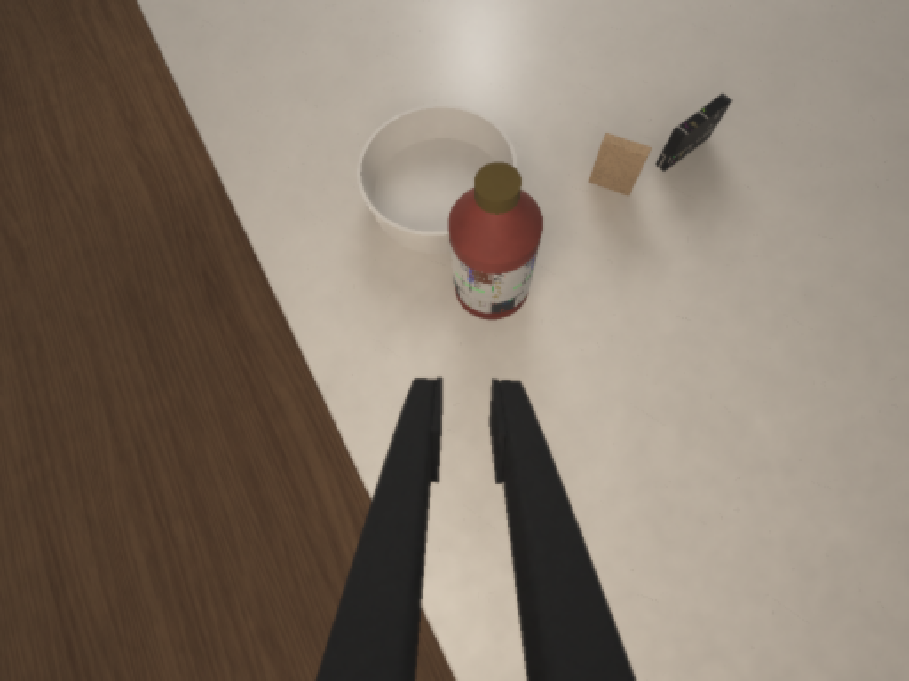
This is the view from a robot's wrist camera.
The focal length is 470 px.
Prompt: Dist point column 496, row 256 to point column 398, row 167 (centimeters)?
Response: ~21.0 centimetres

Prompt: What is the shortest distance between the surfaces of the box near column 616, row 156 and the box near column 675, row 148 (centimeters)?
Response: ~3.5 centimetres

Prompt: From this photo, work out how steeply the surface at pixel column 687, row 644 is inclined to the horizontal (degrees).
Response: ~0 degrees

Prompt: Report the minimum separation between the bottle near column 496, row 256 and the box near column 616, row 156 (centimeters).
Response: ~11.3 centimetres

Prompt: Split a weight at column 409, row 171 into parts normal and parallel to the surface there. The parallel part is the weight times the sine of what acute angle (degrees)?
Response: ~0 degrees

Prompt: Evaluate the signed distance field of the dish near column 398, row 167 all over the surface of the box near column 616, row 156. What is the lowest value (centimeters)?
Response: ~7.3 centimetres

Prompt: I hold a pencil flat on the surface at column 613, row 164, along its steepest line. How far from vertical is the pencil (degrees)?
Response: ~0 degrees

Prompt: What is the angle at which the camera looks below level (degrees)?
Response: ~70 degrees

